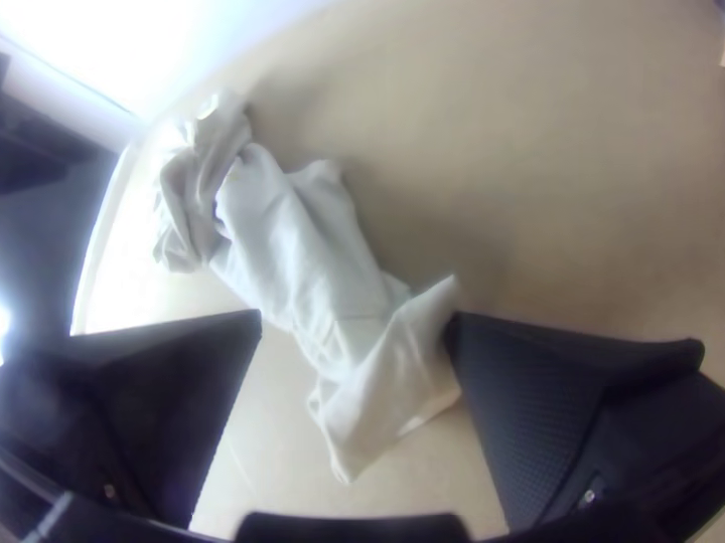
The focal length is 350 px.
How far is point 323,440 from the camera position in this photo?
199mm

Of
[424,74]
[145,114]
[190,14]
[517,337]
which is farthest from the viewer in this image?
[145,114]

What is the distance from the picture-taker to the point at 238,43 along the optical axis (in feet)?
1.876

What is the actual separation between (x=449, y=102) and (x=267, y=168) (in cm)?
14.6

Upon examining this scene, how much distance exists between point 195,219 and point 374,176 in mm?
163

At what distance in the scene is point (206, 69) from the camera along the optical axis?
67.2cm

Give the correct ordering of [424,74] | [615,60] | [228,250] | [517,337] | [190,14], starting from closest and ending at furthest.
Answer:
1. [517,337]
2. [615,60]
3. [424,74]
4. [228,250]
5. [190,14]

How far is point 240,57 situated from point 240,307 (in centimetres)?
44.0

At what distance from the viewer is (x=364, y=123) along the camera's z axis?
0.251 meters

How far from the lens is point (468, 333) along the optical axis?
0.312ft

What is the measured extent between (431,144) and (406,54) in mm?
104

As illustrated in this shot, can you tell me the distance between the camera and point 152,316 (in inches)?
15.01

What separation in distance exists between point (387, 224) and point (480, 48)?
5.93 inches

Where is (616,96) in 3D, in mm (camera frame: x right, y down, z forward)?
(150, -96, 141)

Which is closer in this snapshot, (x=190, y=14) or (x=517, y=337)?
(x=517, y=337)

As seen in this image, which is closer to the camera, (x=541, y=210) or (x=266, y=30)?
(x=541, y=210)

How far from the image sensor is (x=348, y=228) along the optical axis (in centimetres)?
20.1

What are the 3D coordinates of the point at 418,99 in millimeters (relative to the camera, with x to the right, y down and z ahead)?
(41, -124, 225)

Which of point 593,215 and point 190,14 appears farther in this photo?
point 190,14

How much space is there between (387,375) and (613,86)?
0.201m

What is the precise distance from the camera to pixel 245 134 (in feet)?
1.060

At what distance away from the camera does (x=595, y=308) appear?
13.4 cm

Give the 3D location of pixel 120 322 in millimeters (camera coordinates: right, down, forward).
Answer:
(-388, 94, 456)
